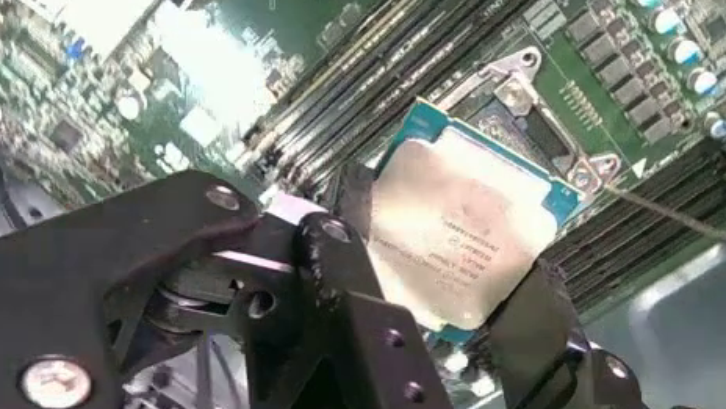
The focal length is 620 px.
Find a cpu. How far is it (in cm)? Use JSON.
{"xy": [454, 231], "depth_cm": 14.3}
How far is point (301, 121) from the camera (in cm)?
25.1
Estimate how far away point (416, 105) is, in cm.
13.5
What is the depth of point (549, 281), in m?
0.143
